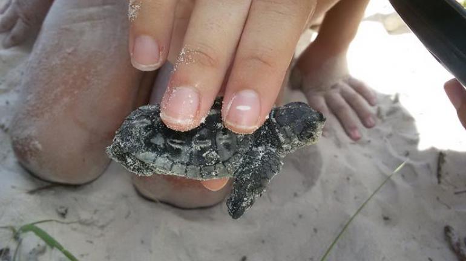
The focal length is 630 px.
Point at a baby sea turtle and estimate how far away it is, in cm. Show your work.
Position in the image: (216, 148)
Opposite edges: (107, 150), (316, 141)
Size in the image = √((316 - 107)² + (150 - 141)²) = 209 px
Actual size ≈ 6.4 cm
Depth = focal length · actual size / size in the image = 630 · 6.4 / 209 = 19.3 cm
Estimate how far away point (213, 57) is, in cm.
17.8
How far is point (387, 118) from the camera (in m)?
0.281
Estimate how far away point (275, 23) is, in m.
0.181
